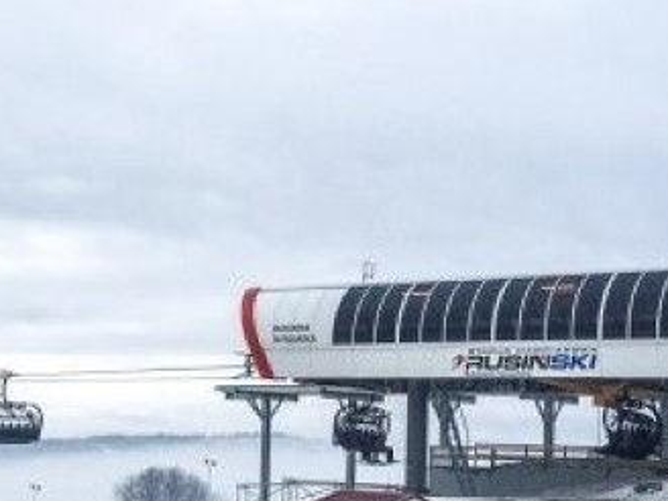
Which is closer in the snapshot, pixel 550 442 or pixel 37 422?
pixel 37 422

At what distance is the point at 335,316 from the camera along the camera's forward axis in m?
50.4

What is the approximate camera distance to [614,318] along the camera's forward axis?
4487 centimetres

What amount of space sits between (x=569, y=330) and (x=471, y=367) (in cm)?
380

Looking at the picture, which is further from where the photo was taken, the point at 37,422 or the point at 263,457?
the point at 263,457

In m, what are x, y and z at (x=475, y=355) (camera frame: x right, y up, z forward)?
(4.94, -3.73, 47.48)

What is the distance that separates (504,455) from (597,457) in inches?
170

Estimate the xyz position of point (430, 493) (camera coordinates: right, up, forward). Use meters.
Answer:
(3.70, -9.56, 52.11)

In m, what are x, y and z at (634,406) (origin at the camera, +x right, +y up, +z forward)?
(9.84, -5.18, 45.21)

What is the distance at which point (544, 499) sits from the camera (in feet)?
146

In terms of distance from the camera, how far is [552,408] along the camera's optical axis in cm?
5362

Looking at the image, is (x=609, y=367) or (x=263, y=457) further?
(x=263, y=457)

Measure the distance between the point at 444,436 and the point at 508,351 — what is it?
7778 millimetres

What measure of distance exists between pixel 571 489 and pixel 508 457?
6126 millimetres

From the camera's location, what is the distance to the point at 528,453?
56.6m

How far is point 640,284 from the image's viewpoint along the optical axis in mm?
45032

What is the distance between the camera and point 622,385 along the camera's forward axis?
4521 cm

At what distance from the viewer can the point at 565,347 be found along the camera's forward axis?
4573cm

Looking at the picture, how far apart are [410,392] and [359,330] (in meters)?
3.26

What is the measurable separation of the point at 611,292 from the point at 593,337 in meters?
1.62

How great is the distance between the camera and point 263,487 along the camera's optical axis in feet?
169
